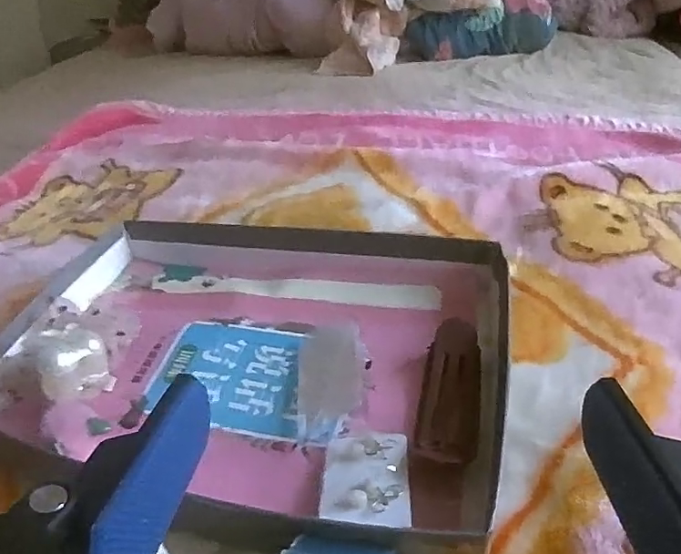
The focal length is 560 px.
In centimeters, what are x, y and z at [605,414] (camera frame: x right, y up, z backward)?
(5.2, -2.8, -10.1)

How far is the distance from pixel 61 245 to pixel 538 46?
3.445ft

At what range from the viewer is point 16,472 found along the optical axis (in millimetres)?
261

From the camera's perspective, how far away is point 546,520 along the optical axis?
0.727 feet

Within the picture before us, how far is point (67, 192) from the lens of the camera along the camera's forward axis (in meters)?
0.599

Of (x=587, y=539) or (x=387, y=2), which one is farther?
(x=387, y=2)

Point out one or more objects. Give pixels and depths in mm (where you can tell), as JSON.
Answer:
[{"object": "small clear plastic bag", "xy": [333, 379]}, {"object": "long brown ribbed hair clip", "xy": [445, 402], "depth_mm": 285}]

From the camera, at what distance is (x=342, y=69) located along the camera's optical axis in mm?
1049

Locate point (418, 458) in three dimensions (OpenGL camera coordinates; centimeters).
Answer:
(3.7, -8.9, -26.3)

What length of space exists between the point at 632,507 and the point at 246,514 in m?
0.160

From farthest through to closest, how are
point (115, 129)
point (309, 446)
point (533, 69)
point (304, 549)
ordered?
1. point (533, 69)
2. point (115, 129)
3. point (309, 446)
4. point (304, 549)

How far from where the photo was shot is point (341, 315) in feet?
1.213

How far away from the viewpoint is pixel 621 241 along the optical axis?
0.410 m

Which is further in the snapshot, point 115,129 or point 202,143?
point 115,129

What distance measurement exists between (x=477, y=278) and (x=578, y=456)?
0.156 m

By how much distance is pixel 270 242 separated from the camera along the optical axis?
0.412m

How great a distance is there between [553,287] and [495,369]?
0.390ft

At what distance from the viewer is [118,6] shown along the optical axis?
2.125 metres
